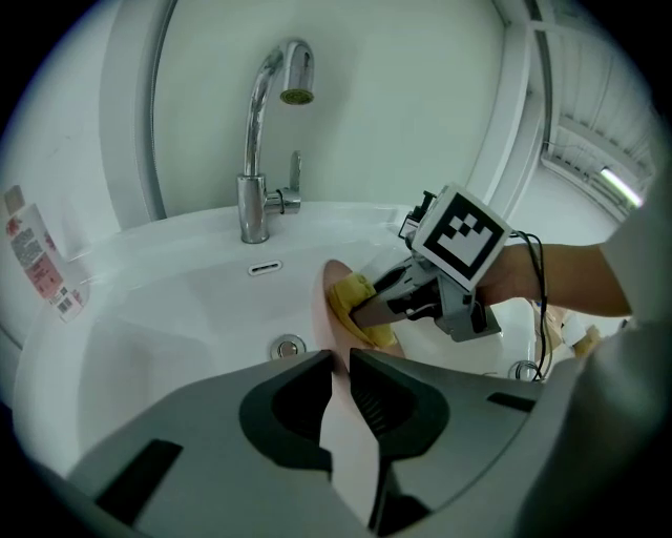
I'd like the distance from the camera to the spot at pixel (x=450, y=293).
12.2 cm.

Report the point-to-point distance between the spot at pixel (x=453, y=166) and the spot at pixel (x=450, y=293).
98.1 cm.

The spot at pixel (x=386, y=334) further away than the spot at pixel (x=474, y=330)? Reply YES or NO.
YES.

